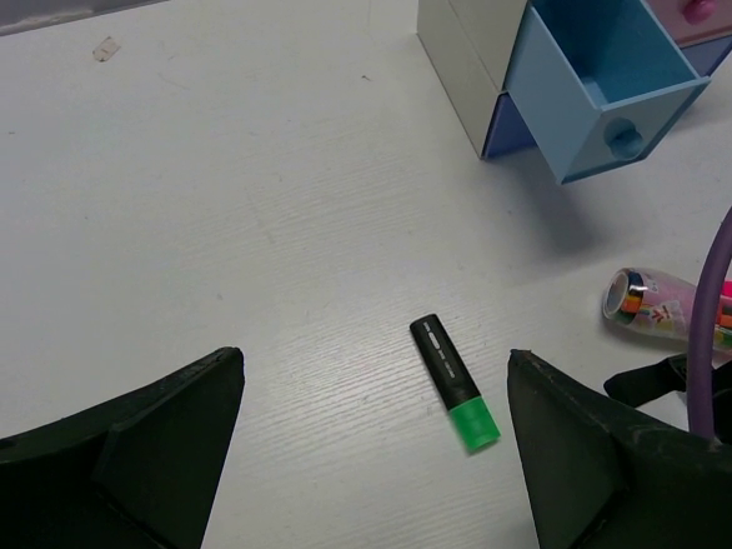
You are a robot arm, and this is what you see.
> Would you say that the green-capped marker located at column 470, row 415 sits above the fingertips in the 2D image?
no
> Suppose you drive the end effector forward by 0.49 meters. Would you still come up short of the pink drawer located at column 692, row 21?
no
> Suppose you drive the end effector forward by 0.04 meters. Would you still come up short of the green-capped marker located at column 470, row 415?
yes
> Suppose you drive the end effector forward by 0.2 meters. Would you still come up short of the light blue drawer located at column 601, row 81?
yes
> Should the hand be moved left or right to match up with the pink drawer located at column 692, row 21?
right
